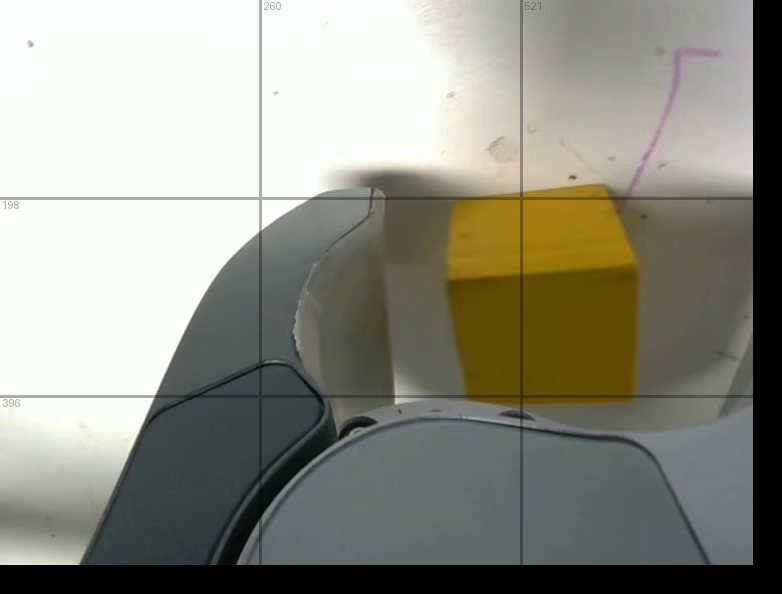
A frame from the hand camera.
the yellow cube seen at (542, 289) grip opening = 4 cm
